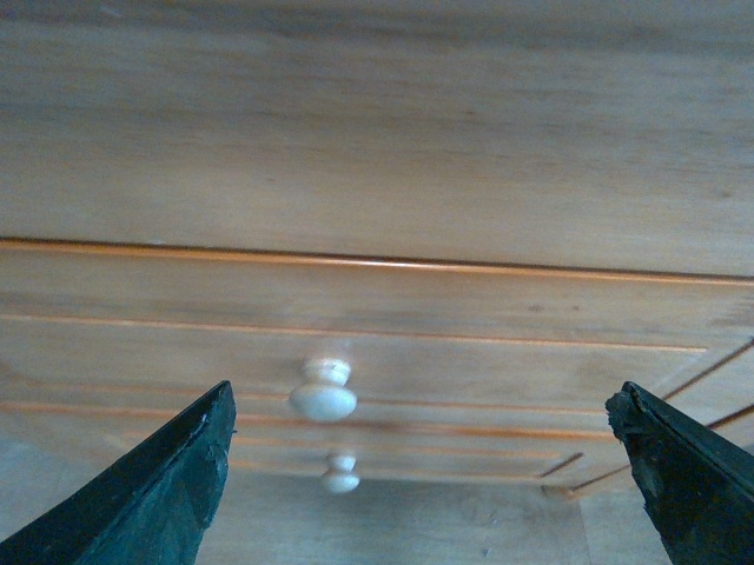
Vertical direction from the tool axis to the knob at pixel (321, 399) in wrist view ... down
